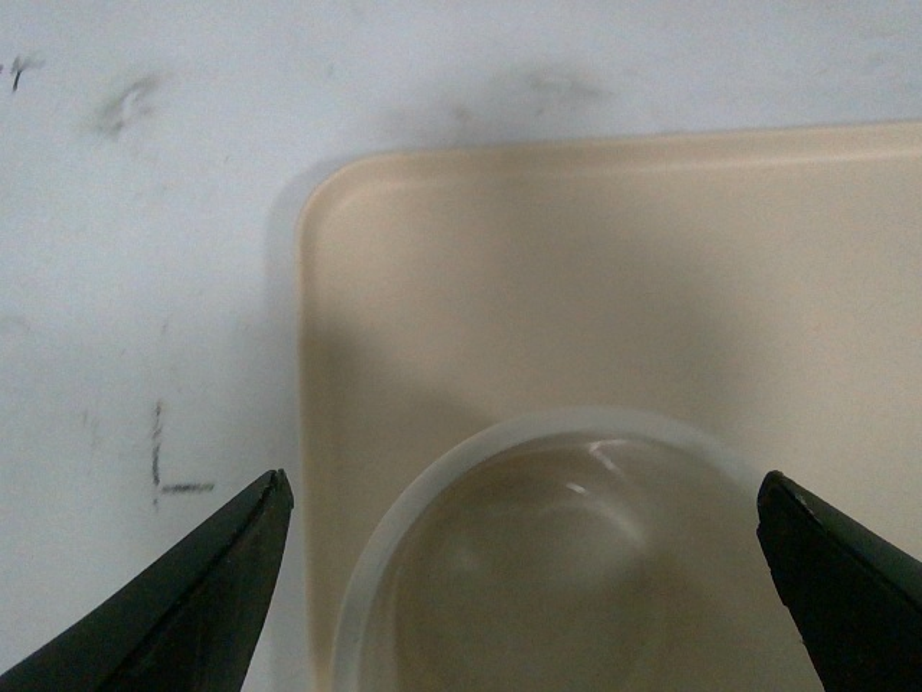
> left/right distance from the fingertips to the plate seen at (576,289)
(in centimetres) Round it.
right by 3
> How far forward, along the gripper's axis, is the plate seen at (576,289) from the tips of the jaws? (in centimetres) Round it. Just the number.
11
